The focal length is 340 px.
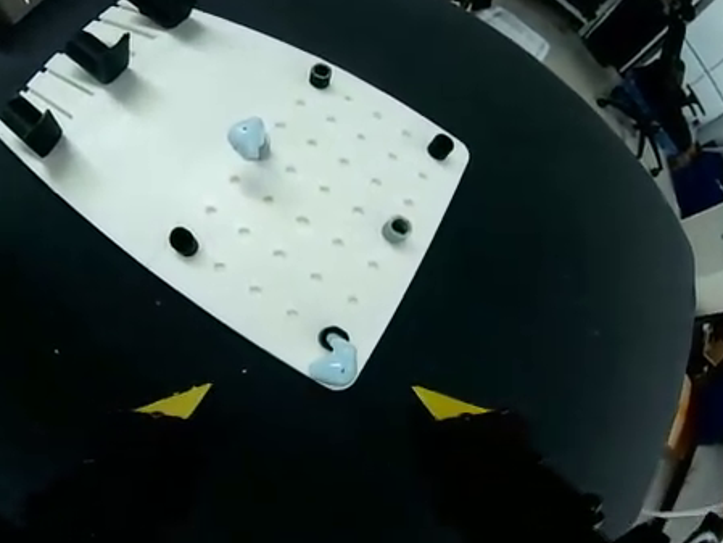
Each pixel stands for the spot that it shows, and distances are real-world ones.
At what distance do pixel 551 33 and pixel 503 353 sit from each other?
8.583 feet

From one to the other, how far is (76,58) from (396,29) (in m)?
0.233

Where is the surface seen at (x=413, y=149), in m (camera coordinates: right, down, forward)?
(0.031, -0.069, 0.184)

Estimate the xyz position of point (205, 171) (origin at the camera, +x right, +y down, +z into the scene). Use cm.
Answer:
(-7.7, -5.0, 15.2)

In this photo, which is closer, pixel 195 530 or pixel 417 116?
pixel 195 530

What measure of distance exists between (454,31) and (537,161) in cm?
13.6

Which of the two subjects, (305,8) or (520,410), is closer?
(520,410)

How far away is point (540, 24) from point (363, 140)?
2.560 meters

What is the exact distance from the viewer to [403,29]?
0.220 metres

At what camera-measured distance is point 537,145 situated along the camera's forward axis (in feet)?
0.747

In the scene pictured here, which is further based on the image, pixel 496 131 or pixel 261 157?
pixel 496 131

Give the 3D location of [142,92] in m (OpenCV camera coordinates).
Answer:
(-0.126, -0.107, 0.150)

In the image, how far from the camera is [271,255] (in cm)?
15.3

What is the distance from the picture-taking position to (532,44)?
1086 millimetres

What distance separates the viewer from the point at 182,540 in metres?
0.120

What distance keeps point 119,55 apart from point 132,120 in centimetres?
4.2

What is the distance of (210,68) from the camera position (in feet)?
0.535

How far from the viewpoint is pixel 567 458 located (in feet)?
0.609

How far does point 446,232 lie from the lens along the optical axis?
0.617 feet

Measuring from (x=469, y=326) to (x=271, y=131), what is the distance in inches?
5.92

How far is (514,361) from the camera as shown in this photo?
0.607 ft
